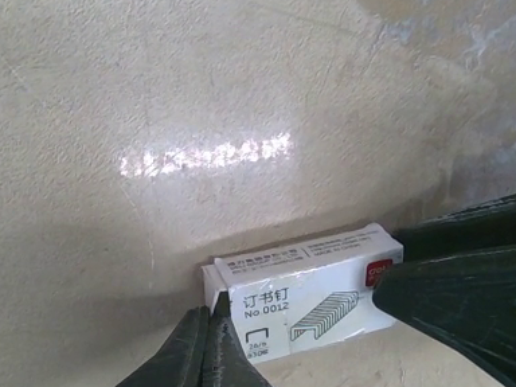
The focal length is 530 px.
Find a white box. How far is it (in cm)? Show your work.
Location: (300, 296)
Opposite edges: (297, 243), (320, 345)
Size in the image = √((320 − 297)² + (345 − 243)²) = 105 px
Physical size ≈ 3.2 cm
Depth = focal length × physical size / size in the image = 530 × 3.2 / 105 = 16.2 cm
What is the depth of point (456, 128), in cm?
17.2
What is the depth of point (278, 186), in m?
0.155
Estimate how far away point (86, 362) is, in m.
0.152
